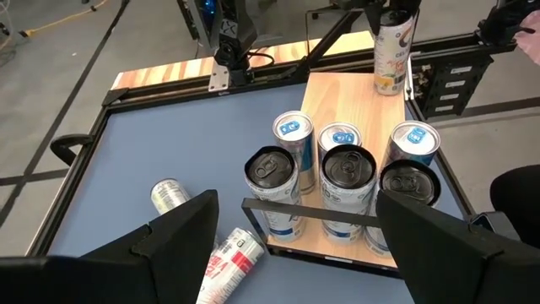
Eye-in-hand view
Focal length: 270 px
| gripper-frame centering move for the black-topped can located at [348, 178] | right 0.06 metres, then down 0.06 metres |
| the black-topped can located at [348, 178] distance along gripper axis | 0.15 metres |
